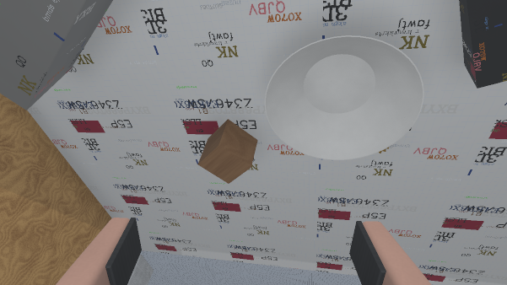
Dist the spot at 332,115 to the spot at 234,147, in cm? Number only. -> 13
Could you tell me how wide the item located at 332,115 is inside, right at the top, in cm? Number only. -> 15
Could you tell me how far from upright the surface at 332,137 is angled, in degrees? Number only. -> 44
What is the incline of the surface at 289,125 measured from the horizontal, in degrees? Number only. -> 48
